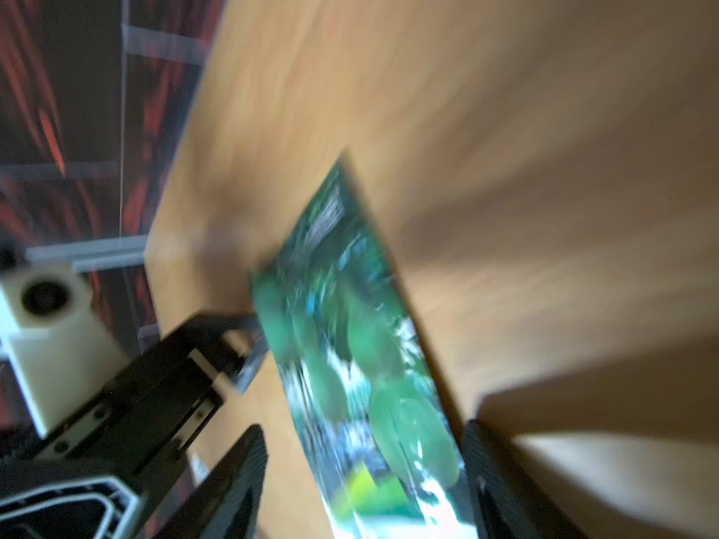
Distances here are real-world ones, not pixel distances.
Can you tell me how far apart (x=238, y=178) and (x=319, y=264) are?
10.4cm

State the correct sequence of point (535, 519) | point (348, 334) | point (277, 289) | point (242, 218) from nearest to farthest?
point (535, 519), point (348, 334), point (277, 289), point (242, 218)

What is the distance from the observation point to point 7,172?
0.337 m

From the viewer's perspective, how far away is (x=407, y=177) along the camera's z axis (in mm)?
99

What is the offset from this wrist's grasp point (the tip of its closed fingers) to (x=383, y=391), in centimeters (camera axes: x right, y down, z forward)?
(1.0, -0.5, 2.3)

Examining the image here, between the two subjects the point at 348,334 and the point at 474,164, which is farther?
the point at 348,334

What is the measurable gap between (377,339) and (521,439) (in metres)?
0.053

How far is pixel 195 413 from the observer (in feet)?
0.619

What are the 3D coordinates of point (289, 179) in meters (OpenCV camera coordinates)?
(-0.036, -0.043, 0.155)

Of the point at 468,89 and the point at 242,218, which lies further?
the point at 242,218

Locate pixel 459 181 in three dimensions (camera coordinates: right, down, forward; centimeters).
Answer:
(2.8, -2.3, 8.6)

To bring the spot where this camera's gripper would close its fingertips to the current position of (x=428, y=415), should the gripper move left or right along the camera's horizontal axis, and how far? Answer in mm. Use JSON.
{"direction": "right", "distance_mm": 24}

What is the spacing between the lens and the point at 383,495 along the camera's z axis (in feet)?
0.428

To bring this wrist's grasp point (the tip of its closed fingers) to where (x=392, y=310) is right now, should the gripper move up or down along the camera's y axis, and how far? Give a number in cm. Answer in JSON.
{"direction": "up", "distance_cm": 3.6}

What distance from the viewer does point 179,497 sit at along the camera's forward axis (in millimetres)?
690

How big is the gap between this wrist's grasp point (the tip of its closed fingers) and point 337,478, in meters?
0.081

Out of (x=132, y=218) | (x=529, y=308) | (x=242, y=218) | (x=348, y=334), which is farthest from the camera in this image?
(x=132, y=218)

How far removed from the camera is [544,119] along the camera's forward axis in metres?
0.068

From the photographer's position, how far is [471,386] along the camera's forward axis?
0.311 feet

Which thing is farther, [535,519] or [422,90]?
[422,90]

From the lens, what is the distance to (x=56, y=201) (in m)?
0.434

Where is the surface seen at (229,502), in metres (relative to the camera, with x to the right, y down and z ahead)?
(-0.031, 0.052, 0.072)

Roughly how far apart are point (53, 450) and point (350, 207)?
17.3 cm

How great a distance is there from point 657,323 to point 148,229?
78.6 cm

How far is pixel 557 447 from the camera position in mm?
79

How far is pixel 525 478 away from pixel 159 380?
198mm
